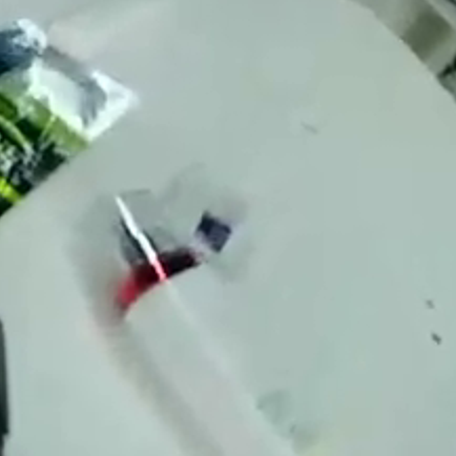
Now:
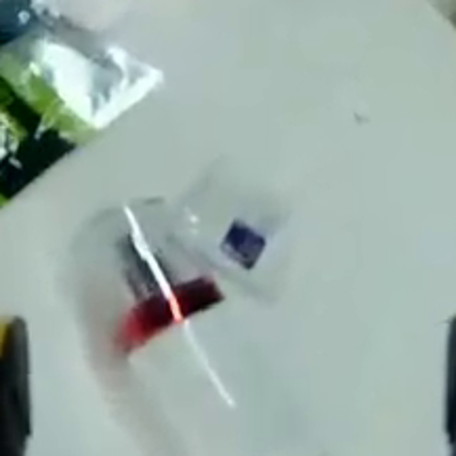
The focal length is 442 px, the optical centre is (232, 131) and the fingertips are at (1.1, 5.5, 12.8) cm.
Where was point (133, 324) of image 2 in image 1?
[131, 285]
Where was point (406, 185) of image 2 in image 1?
[357, 189]
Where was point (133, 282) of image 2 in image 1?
[128, 257]
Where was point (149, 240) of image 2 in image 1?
[139, 224]
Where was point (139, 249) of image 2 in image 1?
[132, 230]
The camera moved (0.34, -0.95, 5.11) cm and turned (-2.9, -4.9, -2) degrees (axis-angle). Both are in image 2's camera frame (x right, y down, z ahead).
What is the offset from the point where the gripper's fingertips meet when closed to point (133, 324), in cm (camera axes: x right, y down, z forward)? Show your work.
In image 1: (131, 285)
Lens distortion: too large to triangulate
Depth by eye ≈ 14.5 cm
Right of the camera ≈ -3.6 cm
Down from the camera ≈ 6.9 cm
Offset = (right, down, depth) - fingertips = (-3.6, 6.9, 14.5) - (1.1, 5.5, 12.8) = (-4.7, 1.4, 1.7) cm
Between the fingers? no
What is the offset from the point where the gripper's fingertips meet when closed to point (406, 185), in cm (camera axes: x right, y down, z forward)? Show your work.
In image 1: (357, 189)
Lens distortion: too large to triangulate
Depth by eye ≈ 33.8 cm
Right of the camera ≈ 14.2 cm
Down from the camera ≈ 4.4 cm
Offset = (right, down, depth) - fingertips = (14.2, 4.4, 33.8) - (1.1, 5.5, 12.8) = (13.1, -1.1, 21.0) cm
Between the fingers? no
